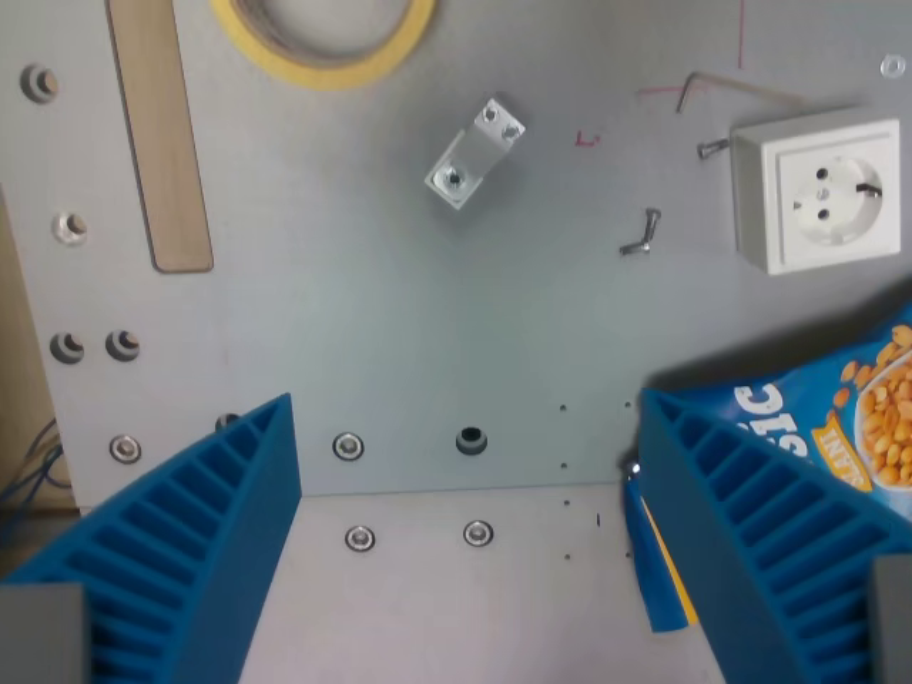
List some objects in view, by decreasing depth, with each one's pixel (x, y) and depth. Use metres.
metal screw: [361, 539], 0.508 m
metal screw: [478, 533], 0.506 m
metal screw: [124, 449], 0.489 m
metal screw: [346, 446], 0.487 m
metal screw: [653, 215], 0.440 m
blue peanut bag: [847, 412], 0.438 m
metal screw: [707, 150], 0.428 m
wooden strip: [144, 32], 0.408 m
metal bracket: [470, 156], 0.407 m
white power socket: [812, 191], 0.403 m
yellow tape roll: [247, 26], 0.362 m

